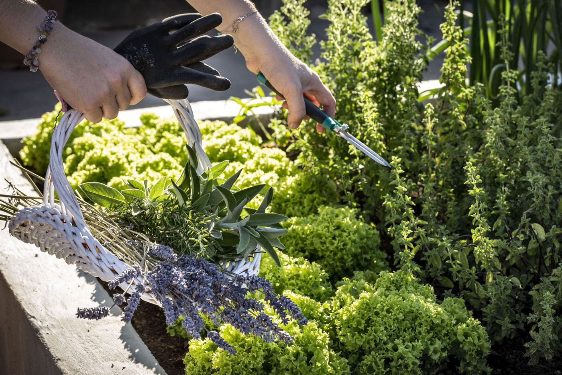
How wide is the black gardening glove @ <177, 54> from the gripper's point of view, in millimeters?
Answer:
89 mm.
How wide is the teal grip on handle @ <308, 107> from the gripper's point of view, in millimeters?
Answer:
19 mm.
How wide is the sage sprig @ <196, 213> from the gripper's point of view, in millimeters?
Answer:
116 mm.
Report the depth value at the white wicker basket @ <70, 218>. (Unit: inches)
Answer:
32.7 in.
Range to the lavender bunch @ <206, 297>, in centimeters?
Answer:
79.1 cm.
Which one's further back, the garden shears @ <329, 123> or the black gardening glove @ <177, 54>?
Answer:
The garden shears.
